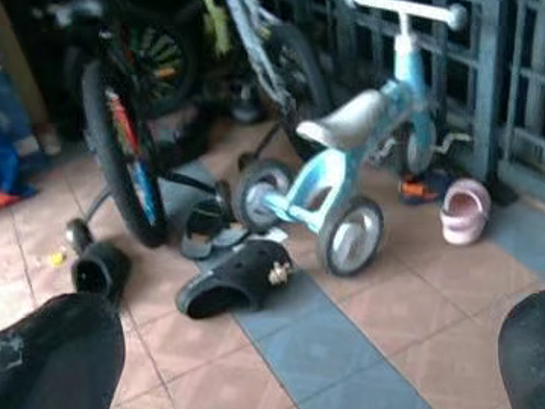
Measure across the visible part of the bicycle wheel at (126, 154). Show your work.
Physical span ≈ 41.9 cm
Edges: (90, 63), (161, 241)
Apparent span = √((161 − 90)² + (241 − 63)²) = 192 px
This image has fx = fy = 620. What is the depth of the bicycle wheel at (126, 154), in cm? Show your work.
Distance = focal length × physical span / apparent span = 620 × 41.9 / 192 = 135.3 cm
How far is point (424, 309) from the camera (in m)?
1.25
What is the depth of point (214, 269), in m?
1.30
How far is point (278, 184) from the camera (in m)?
1.48
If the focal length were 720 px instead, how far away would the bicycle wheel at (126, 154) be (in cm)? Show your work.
Distance = focal length × physical span / apparent span = 720 × 41.9 / 192 = 157.1 cm
